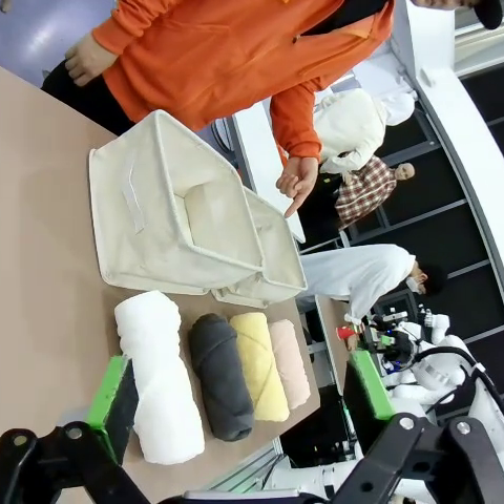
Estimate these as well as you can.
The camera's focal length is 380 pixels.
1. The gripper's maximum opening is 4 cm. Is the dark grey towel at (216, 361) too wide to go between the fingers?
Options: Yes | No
Yes
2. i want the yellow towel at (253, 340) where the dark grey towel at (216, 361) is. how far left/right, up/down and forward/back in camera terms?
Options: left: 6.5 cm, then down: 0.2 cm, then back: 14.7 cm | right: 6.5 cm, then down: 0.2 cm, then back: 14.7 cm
left: 6.5 cm, then down: 0.2 cm, then back: 14.7 cm
